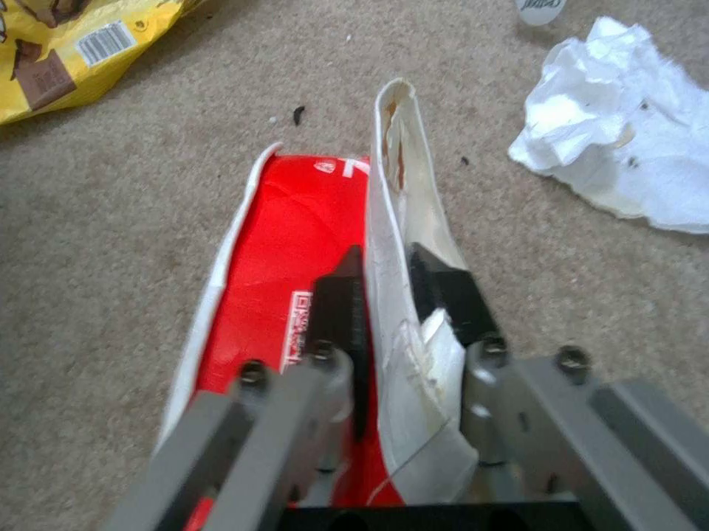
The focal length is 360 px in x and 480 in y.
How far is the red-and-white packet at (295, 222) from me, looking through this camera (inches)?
6.5 inches
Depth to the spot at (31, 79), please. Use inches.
8.3 inches
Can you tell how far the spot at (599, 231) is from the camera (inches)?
6.8 inches
